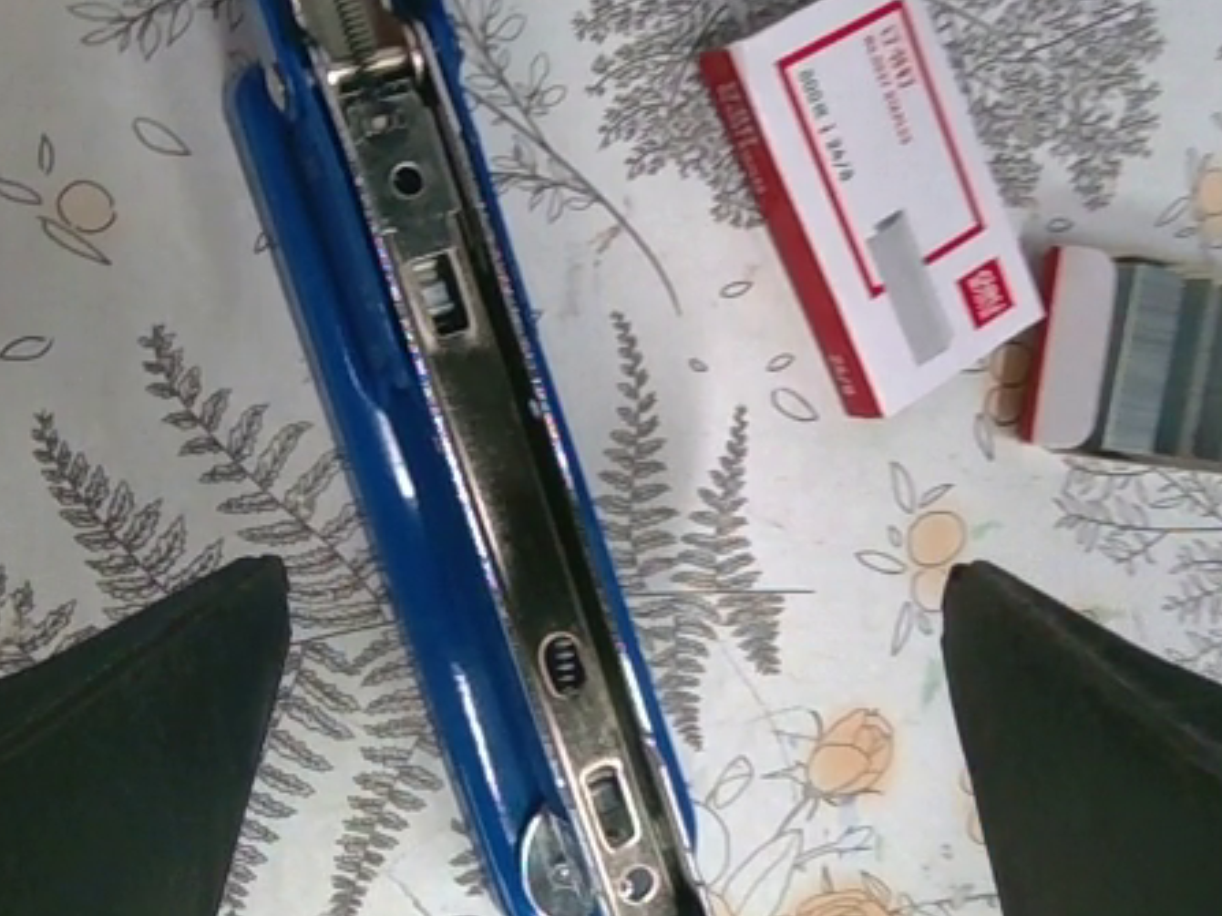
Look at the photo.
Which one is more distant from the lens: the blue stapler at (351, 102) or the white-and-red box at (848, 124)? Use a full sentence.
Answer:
In terms of distance to the camera, between the blue stapler at (351, 102) and the white-and-red box at (848, 124) the larger belongs to the white-and-red box.
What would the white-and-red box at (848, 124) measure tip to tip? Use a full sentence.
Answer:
The maximum extent of the white-and-red box at (848, 124) is roughly 6.7cm.
